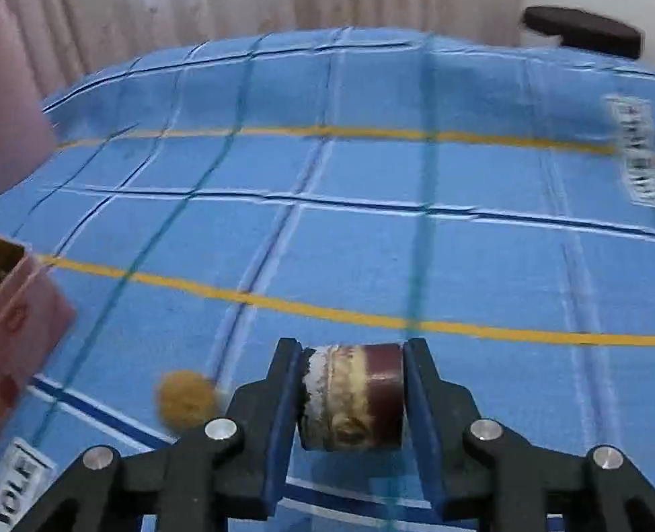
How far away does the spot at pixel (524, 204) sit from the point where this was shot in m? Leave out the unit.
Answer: 0.216
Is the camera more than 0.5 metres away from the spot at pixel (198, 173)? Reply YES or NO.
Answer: NO
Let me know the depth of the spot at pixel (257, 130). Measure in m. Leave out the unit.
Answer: 0.313
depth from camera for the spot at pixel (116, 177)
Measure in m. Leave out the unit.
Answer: 0.308
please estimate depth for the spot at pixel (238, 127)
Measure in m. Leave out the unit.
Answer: 0.319
